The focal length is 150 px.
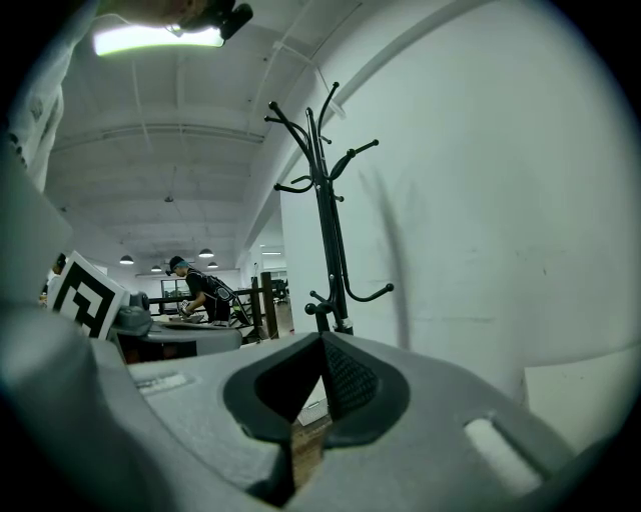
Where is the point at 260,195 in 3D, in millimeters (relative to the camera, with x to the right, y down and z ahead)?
(-983, -984, 2298)

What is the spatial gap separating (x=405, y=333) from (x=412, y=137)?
77.6cm

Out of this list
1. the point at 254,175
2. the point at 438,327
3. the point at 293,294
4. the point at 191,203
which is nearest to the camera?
the point at 438,327

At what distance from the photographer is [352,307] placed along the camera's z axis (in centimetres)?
75.5

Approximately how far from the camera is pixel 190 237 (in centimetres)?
489.9

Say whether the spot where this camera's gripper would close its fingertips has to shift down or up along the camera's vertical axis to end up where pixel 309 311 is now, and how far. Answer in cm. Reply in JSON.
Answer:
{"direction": "down", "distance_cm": 4.8}

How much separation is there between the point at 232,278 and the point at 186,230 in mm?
2557

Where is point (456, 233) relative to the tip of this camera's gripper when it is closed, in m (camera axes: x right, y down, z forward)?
(0.425, -0.120, 0.266)

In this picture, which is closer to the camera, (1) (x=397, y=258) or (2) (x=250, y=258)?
(1) (x=397, y=258)

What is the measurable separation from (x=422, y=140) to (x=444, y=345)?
740 mm

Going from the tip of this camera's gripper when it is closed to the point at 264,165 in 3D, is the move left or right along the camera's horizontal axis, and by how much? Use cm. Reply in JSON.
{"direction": "left", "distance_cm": 91.0}

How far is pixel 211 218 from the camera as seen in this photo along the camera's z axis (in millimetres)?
4507

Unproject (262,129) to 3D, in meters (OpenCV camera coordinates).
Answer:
(-0.972, -2.119, 2.018)

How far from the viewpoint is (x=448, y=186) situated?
379mm

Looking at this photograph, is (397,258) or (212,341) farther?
(397,258)

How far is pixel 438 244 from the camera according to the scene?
423 millimetres

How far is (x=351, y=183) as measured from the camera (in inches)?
28.87

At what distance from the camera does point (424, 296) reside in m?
0.461

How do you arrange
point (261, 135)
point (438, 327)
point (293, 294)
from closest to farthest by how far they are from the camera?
1. point (438, 327)
2. point (293, 294)
3. point (261, 135)

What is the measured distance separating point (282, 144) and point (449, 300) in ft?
6.757

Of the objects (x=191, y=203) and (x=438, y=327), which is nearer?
(x=438, y=327)

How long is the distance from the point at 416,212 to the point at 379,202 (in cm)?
17.4

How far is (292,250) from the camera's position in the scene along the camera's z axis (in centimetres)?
137.2

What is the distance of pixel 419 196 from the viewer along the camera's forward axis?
0.466 metres

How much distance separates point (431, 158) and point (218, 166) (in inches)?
155.82

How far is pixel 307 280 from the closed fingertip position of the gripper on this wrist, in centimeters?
106.1

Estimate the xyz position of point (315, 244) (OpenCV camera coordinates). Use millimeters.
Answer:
(-33, -75, 1047)
